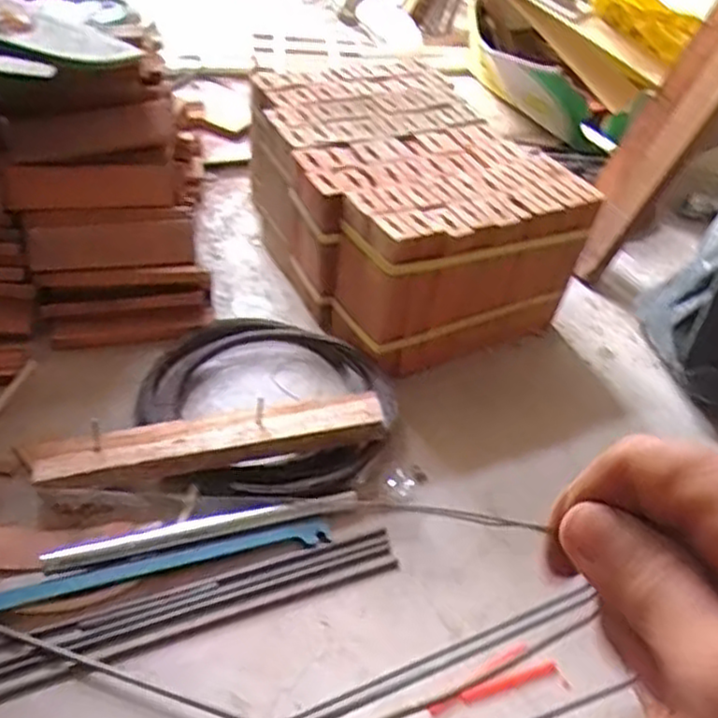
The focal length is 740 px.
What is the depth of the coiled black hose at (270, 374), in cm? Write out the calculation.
Endpoints: (134, 407), (397, 407)
Actual span ≈ 37.0 cm
Apparent span = 397 - 134 = 263 px
Distance from the camera = focal length * actual span / apparent span = 740 * 37.0 / 263 = 104.1 cm
